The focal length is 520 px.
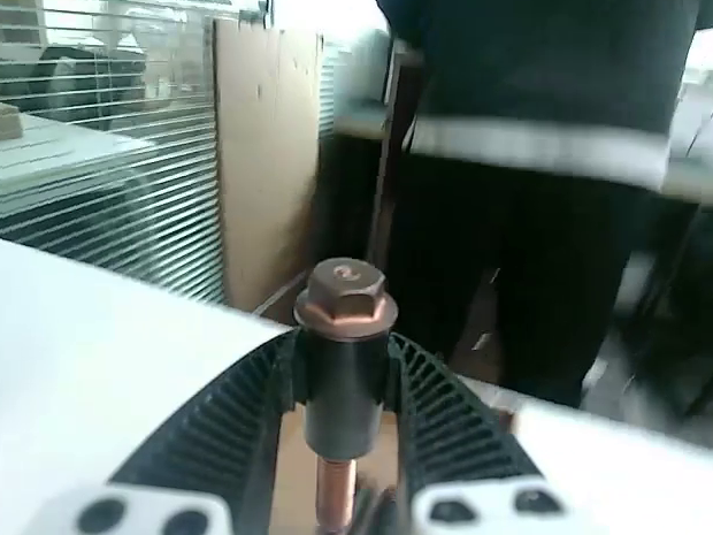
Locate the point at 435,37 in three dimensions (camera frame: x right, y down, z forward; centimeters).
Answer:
(11.1, -32.3, 72.9)

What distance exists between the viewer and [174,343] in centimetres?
46.6

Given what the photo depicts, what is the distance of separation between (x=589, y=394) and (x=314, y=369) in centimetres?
153.8

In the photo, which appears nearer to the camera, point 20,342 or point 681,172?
point 20,342

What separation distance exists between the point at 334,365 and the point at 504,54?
660 mm

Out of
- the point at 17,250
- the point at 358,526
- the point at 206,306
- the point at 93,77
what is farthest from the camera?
the point at 93,77

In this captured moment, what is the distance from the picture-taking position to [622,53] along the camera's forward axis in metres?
0.640

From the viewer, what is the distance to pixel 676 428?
136.3 centimetres

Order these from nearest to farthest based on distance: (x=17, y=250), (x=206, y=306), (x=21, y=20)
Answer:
(x=206, y=306) → (x=17, y=250) → (x=21, y=20)

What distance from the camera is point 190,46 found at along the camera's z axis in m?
0.967

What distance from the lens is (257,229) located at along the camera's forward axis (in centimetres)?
130.3

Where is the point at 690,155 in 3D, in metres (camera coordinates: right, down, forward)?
(0.924, -0.309, 1.428)

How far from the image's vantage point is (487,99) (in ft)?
2.337

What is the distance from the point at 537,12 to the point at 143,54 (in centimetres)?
64.9

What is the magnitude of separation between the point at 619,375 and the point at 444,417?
1675mm

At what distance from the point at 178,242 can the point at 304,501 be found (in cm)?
85.5

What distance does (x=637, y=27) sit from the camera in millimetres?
625

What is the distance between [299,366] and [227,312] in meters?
0.406

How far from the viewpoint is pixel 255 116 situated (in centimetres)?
116.5

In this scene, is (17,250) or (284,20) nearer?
(17,250)

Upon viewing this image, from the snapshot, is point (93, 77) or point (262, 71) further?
point (262, 71)

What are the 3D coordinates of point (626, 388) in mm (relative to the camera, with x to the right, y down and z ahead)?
(783, 351, 1502)

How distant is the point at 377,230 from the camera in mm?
1271
